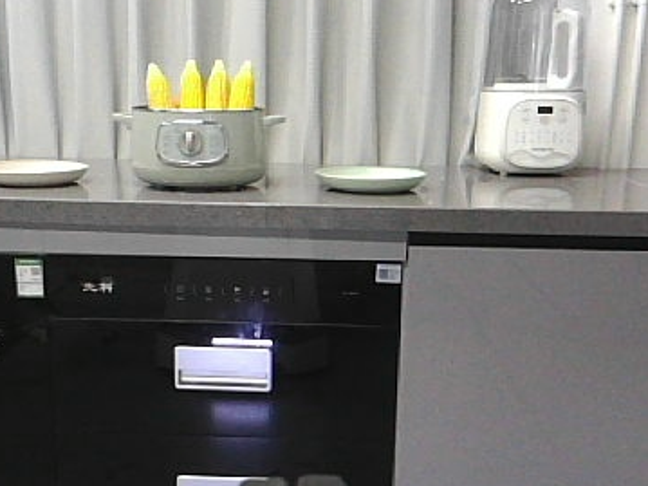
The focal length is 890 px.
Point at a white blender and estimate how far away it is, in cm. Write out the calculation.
Position in the image: (529, 130)
Opposite edges: (486, 75), (581, 84)
Apparent size = √((581 − 486)² + (84 − 75)²) = 95 px
True size ≈ 20.7 cm
Depth = focal length × true size ÷ apparent size = 890 × 20.7 ÷ 95 = 193.9 cm
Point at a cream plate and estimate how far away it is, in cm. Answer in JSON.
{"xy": [15, 174], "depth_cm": 152.7}
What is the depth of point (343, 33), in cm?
196.0
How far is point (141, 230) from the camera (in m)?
1.447
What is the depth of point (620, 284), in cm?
142.5
